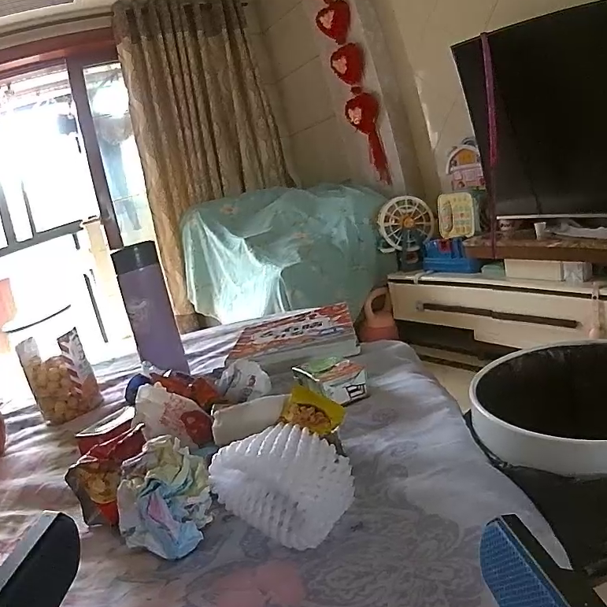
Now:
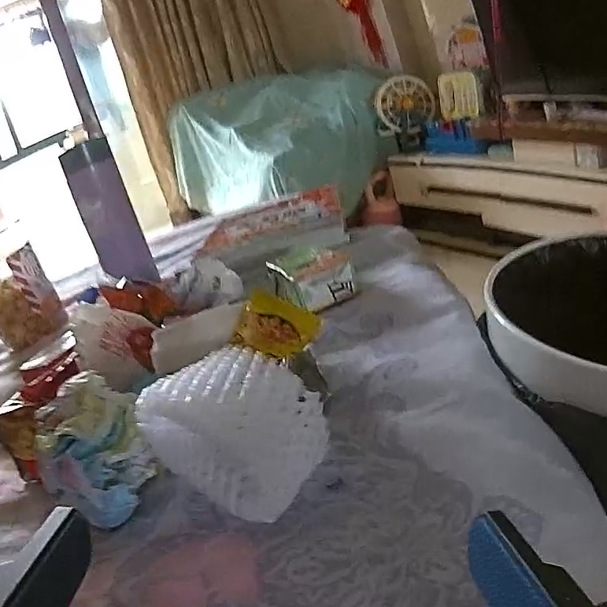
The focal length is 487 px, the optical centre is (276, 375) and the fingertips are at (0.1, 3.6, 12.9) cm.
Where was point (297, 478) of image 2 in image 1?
[331, 520]
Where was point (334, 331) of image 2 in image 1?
[351, 423]
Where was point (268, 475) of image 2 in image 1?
[312, 514]
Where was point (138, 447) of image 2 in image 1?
[205, 495]
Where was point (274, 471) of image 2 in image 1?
[316, 512]
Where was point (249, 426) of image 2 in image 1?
[301, 478]
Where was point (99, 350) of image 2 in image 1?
[160, 425]
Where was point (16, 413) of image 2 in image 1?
[91, 466]
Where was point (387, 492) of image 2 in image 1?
[397, 529]
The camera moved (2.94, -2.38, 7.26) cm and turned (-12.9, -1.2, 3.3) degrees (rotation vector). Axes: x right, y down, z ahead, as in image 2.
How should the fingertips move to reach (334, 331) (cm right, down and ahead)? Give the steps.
In image 1: (351, 423)
Lens distortion: small
Corrected for the turn = (351, 423) rotated by (12.9, 1.2, -3.3) degrees = (361, 308)
Disparity in x = 361 - 334 = 27 px
Pixels from centre = 361 - 276 = 85 px
Depth = (focal length * move right - pixels from centre * move ahead) / disparity = (487 * 2.94 - 85 * 7.26) / 27 = (1431.78 - 617.1) / 27 = 814.68 / 27 = 30.2 cm
Right of the camera = (x - centre x) * depth / focal length = (334 - 276) * 30.2 / 487 = 3.6 cm
Down from the camera = (y - centre y) * depth / focal length = (331 - 375) * 30.2 / 487 = -2.7 cm
Offset = (right, down, depth) - fingertips = (3.6, -2.7, 30.2) - (0.1, 3.6, 12.9) = (3.5, -6.3, 17.3) cm
Would the fingertips close on that exact spot? no
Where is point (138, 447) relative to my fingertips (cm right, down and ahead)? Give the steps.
In image 1: (205, 495)
Lens distortion: small
Corrected for the turn = (205, 495) rotated by (12.9, 1.2, -3.3) degrees = (221, 386)
Disparity in x = 221 - 138 = 83 px
Pixels from centre = 221 - 276 = -55 px
Depth = (focal length * move right - pixels from centre * move ahead) / disparity = (487 * 2.94 - (-55) * 7.26) / 83 = (1431.78 - (-399.3)) / 83 = 1831.08 / 83 = 22.1 cm
Right of the camera ≈ -6.5 cm
Down from the camera ≈ 3.4 cm
Offset = (right, down, depth) - fingertips = (-6.5, 3.4, 22.1) - (0.1, 3.6, 12.9) = (-6.6, -0.2, 9.2) cm
Would the fingertips close on that exact spot? no
